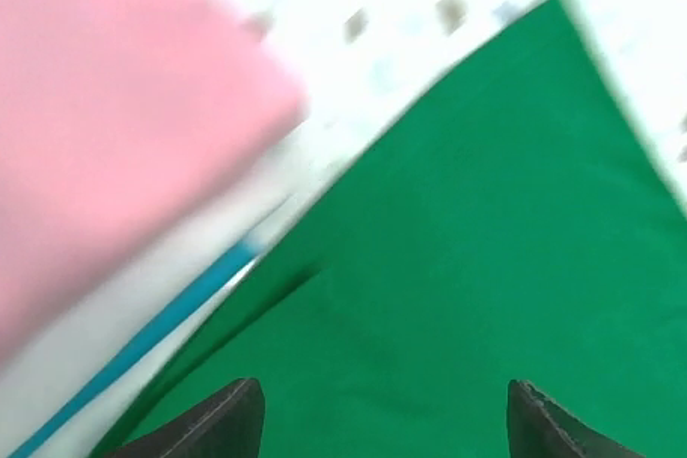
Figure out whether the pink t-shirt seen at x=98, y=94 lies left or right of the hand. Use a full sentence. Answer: Relative to the gripper, the pink t-shirt is on the left.
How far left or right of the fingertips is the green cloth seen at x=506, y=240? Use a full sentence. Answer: The horizontal offset in the image from the tool tip to the green cloth is 59 mm right.
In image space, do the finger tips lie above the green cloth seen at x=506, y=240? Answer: No.
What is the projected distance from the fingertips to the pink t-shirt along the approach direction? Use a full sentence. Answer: The forward offset of the pink t-shirt from the gripper's fingertips along the gripper's pointing direction is 93 mm.
